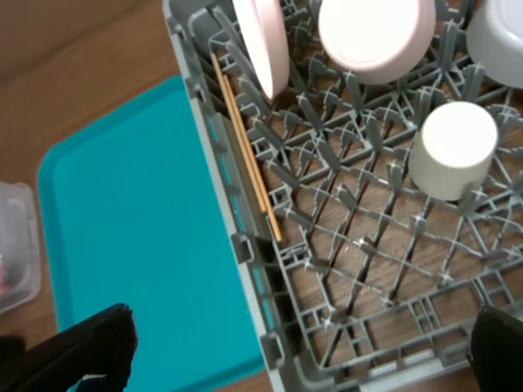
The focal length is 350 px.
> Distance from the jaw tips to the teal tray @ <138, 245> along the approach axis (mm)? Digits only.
331
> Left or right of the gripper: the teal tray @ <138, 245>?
left
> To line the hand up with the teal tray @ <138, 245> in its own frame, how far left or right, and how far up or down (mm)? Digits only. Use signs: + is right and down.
-223, 189
